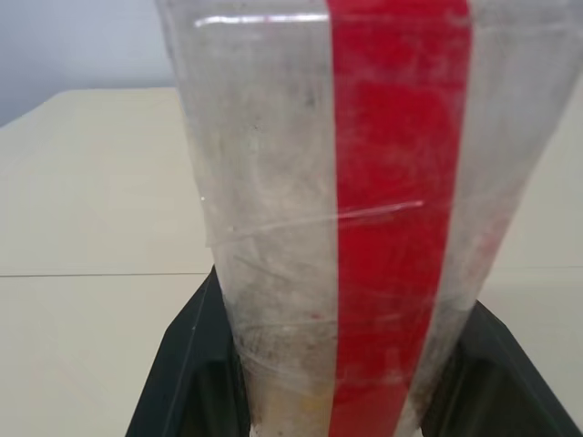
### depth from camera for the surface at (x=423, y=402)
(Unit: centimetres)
Estimated at 6.5 cm.

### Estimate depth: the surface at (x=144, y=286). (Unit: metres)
Approximately 0.199 m.

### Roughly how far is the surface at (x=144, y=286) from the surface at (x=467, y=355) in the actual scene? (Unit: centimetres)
It comes to 17.8 cm.

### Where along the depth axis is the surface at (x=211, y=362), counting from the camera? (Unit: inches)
About 2.3 in.

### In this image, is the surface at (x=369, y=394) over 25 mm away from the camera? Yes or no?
yes

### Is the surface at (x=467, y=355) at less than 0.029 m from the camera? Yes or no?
no

